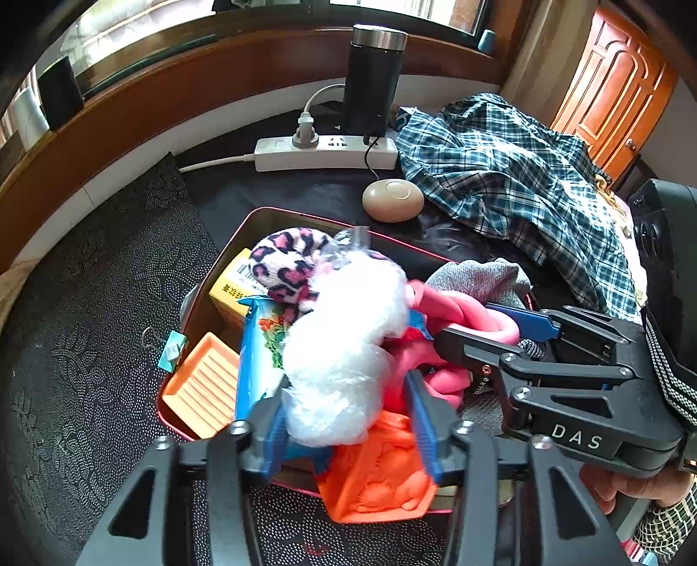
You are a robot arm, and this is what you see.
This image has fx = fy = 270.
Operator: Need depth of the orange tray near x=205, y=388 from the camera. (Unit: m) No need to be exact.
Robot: about 0.14m
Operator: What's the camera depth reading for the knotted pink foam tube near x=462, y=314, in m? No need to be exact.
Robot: about 0.14m
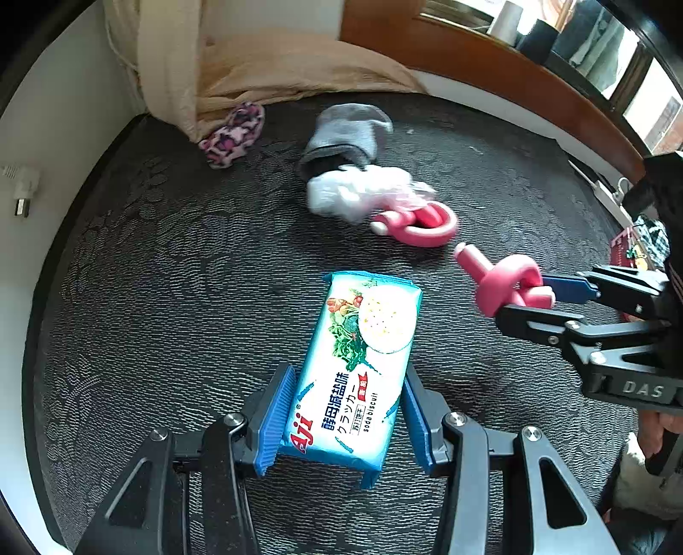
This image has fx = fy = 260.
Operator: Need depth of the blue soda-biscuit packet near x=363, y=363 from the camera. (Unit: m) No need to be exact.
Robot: about 0.10m
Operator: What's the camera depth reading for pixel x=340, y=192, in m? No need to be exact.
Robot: about 0.20m
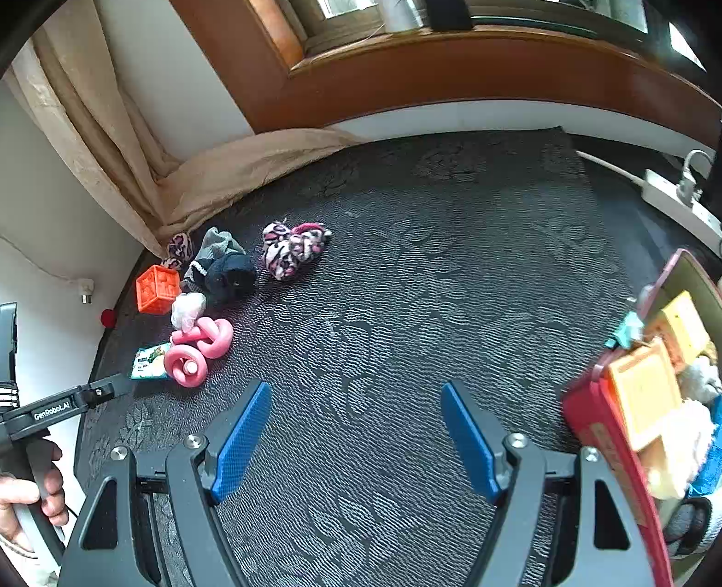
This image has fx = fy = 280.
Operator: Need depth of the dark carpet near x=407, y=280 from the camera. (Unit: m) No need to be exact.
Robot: about 0.25m
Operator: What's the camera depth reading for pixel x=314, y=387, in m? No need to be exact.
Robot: about 0.22m
